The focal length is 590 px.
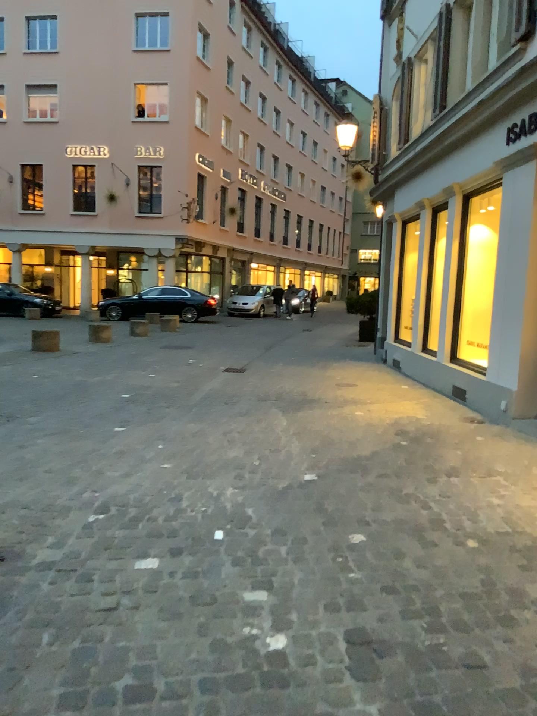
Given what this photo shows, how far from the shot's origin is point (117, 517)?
10.8 feet

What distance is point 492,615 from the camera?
7.75ft

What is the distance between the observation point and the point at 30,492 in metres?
3.65

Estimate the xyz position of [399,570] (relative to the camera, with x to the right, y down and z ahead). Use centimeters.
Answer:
(61, 102, 273)

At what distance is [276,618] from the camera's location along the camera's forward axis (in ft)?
7.60

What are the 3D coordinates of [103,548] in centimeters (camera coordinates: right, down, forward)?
(-80, 97, 289)

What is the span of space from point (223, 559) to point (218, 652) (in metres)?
0.72

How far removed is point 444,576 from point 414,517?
0.71 m

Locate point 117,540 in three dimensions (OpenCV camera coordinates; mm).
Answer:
(-760, 962, 2998)

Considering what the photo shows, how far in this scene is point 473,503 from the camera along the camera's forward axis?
362cm

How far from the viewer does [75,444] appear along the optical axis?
4.71m

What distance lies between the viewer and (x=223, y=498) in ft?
12.0

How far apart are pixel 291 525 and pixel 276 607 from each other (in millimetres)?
849

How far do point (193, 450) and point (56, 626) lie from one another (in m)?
2.48

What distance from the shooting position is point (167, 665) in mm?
2014

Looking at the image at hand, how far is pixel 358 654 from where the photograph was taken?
2100 mm
